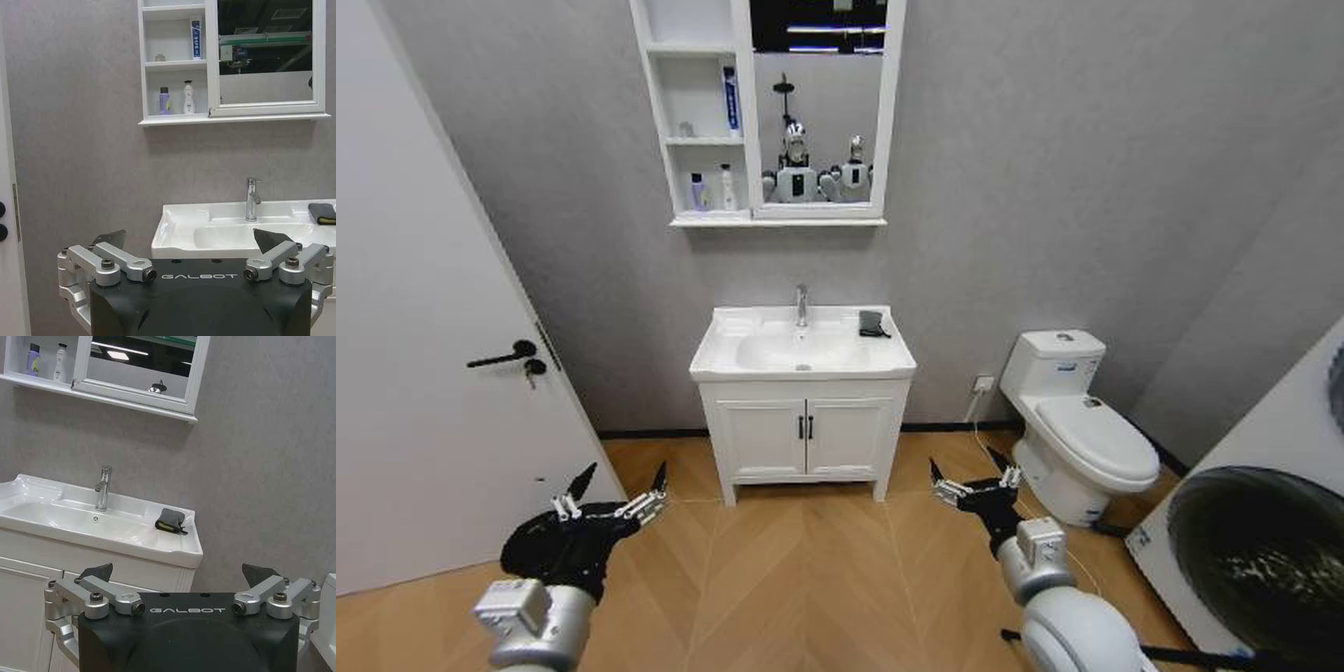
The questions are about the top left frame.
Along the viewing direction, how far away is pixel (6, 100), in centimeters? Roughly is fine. 70 cm
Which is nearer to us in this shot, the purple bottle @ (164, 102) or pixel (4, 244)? pixel (4, 244)
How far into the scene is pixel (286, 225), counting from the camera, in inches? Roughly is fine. 43 in
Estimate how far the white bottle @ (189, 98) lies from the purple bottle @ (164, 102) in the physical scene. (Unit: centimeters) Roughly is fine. 10 cm
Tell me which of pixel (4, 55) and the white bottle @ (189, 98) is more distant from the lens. the white bottle @ (189, 98)
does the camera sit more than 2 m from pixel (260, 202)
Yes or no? no
